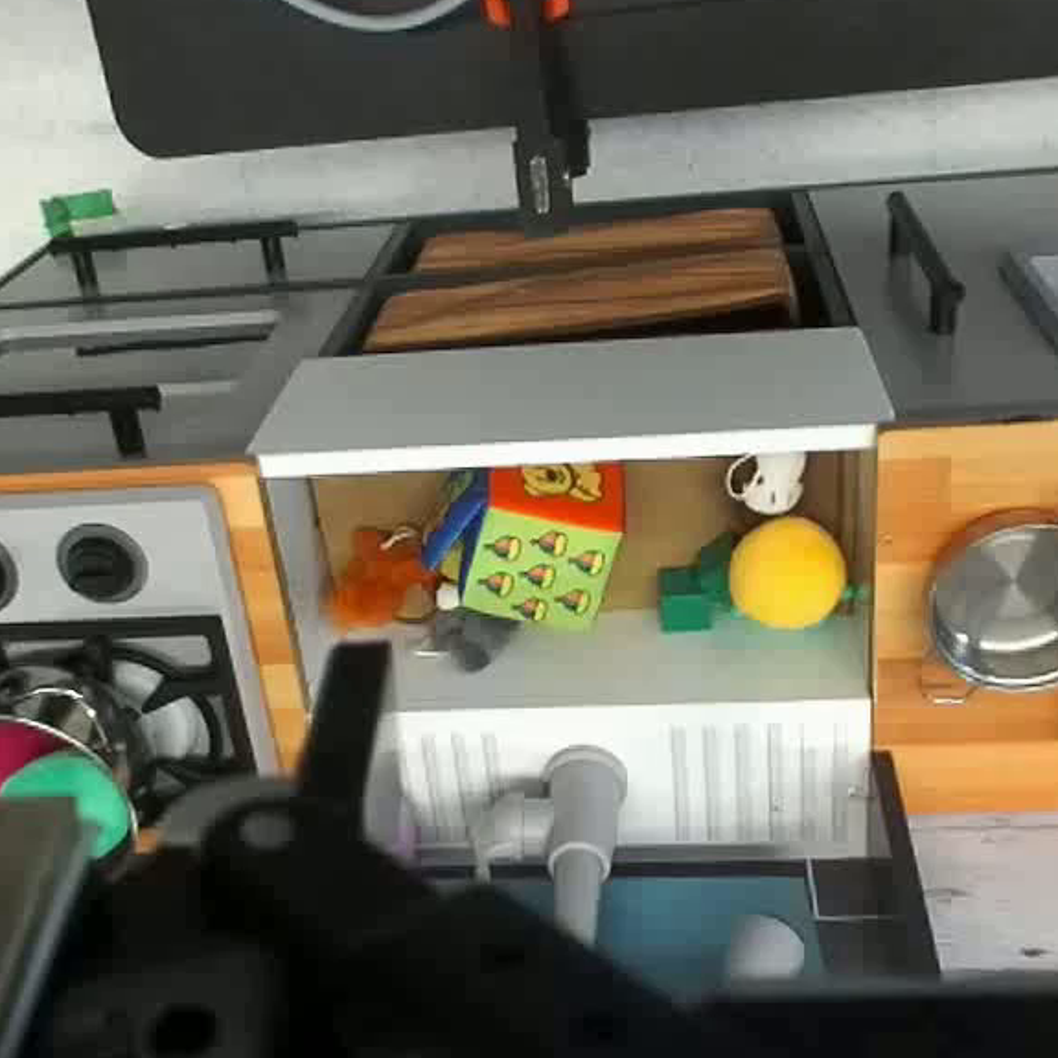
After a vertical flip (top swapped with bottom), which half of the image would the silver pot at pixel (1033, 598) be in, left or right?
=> Right
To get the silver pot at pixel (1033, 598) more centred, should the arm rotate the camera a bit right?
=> Yes
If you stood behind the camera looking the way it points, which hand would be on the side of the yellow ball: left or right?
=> Right
